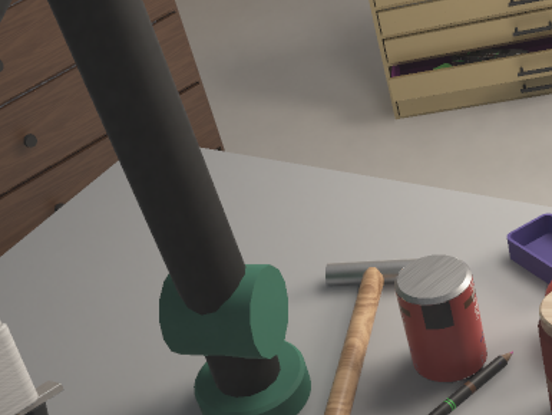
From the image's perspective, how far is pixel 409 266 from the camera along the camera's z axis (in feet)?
3.40

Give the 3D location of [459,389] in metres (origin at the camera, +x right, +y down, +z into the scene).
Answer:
(0.177, 0.176, 1.019)

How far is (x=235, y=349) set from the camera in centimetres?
99.7

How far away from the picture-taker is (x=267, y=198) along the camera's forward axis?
141.9cm

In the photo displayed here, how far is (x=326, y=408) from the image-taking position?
3.377 ft

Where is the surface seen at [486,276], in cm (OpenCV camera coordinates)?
(23.1, 7.6, 116.8)

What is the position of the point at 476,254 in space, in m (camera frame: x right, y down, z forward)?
(0.227, 0.054, 1.204)

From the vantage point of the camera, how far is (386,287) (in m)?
1.20

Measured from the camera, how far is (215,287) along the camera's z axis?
0.97 metres

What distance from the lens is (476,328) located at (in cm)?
102.4

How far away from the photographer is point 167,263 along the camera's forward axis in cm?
97.3

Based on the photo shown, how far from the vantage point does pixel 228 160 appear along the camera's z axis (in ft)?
5.04
